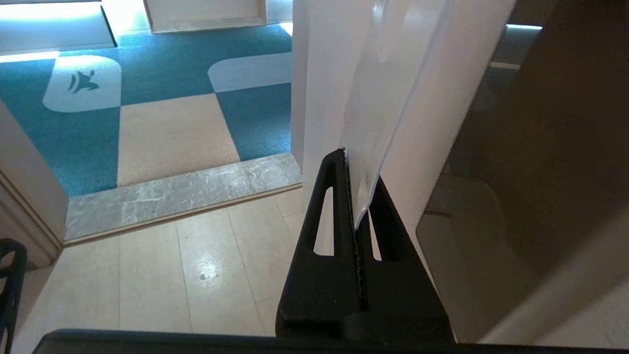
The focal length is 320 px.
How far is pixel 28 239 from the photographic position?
3.237 ft

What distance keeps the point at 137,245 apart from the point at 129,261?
0.068 meters

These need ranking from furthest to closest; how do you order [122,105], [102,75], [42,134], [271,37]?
[271,37]
[102,75]
[122,105]
[42,134]

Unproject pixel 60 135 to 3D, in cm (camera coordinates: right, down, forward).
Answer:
(-128.7, -21.4, 158.9)

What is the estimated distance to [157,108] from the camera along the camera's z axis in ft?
5.917

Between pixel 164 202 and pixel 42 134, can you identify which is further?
pixel 42 134

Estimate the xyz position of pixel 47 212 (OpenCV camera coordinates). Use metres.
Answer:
(-0.909, 0.118, 1.069)

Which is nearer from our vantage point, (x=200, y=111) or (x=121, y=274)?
(x=121, y=274)

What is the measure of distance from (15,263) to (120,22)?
267.8 centimetres

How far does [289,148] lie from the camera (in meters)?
1.570

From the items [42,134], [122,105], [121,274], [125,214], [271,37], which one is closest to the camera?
[121,274]

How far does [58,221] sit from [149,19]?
2.082 m

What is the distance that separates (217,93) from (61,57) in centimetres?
127.8

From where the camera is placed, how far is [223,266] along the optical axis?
1.099 meters

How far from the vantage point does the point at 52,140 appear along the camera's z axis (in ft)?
5.121

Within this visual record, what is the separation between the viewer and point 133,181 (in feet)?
4.478

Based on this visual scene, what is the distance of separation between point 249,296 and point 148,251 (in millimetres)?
413

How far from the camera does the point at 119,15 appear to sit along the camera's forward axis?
2.498 m

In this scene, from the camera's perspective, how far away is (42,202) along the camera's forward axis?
41.27 inches

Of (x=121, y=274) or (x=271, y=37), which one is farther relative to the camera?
(x=271, y=37)

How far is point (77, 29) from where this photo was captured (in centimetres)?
226.0

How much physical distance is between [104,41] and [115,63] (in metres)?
0.333

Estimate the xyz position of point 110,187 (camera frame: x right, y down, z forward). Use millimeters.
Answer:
(-868, 40, 1335)
